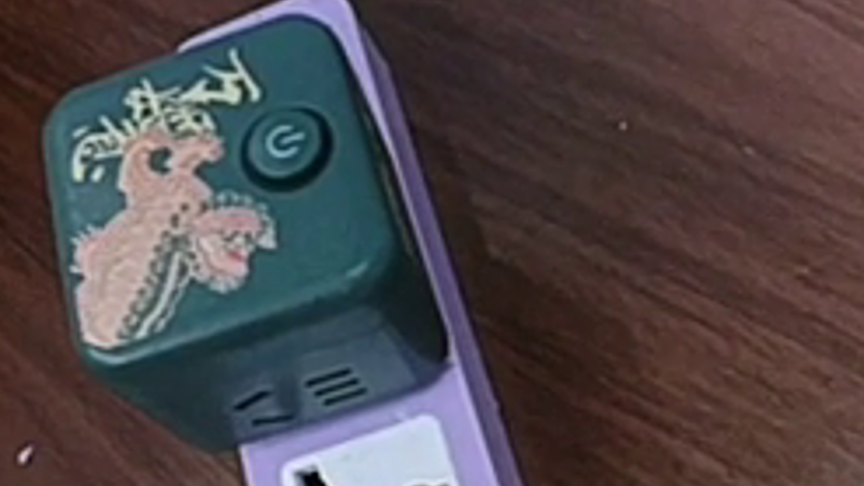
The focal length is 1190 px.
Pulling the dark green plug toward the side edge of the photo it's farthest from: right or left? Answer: Right
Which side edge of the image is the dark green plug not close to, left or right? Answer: Right
